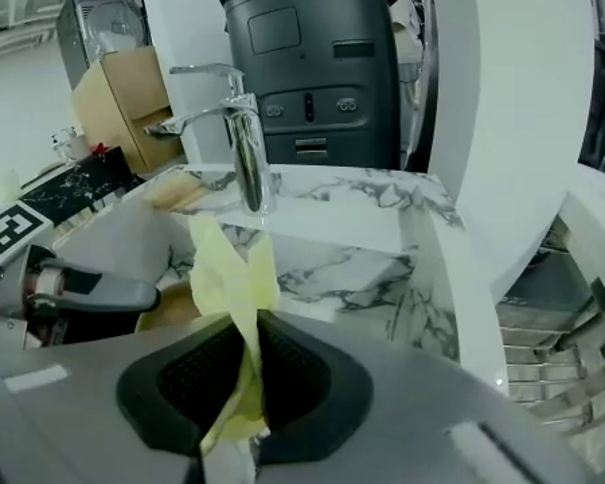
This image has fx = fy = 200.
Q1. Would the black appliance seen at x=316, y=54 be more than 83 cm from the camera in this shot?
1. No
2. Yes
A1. 1

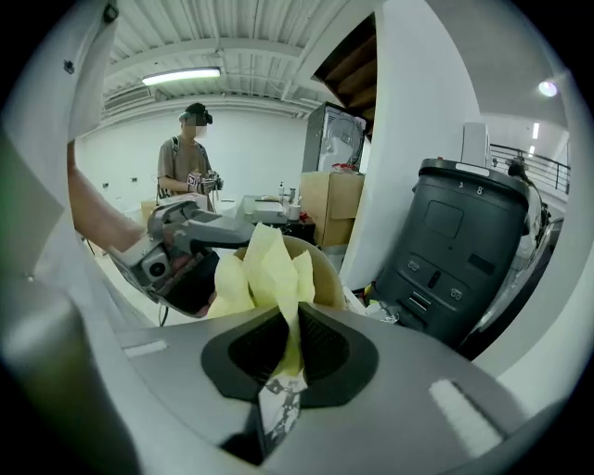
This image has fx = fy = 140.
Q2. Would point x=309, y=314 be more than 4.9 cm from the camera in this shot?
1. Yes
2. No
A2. 1

